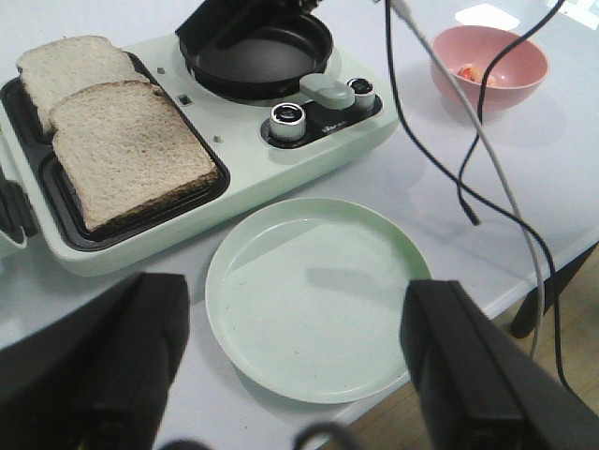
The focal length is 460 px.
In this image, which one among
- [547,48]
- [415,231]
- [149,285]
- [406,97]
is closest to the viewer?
[149,285]

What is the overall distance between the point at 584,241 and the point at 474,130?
0.170 m

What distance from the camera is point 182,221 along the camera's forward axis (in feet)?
1.196

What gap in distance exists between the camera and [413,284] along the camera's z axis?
107 mm

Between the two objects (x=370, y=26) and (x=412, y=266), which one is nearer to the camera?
(x=412, y=266)

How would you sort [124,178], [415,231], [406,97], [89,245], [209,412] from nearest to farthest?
1. [209,412]
2. [89,245]
3. [124,178]
4. [415,231]
5. [406,97]

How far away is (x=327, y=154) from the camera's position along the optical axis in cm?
42.2

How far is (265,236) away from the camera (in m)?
0.417

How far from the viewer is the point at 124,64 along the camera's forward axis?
0.466 m

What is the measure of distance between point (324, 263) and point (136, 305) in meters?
0.312

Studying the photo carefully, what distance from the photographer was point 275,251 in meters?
0.409

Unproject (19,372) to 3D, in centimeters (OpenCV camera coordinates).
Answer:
(-4.2, 2.5, 6.9)

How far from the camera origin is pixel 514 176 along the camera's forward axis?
1.618 feet

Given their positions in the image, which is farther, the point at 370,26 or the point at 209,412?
the point at 370,26

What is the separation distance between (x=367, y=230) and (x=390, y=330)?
0.097 m

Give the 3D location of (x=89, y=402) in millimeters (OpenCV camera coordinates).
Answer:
(-33, 31, 73)

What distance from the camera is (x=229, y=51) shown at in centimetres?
52.7

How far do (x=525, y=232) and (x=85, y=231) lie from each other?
390 mm

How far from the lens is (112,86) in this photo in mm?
425

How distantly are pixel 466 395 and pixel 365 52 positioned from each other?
0.618 metres

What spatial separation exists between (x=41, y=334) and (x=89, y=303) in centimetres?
1.3

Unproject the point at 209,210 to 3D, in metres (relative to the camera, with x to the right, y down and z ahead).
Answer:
(-0.074, 0.005, 0.375)

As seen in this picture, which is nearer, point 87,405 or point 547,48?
point 87,405
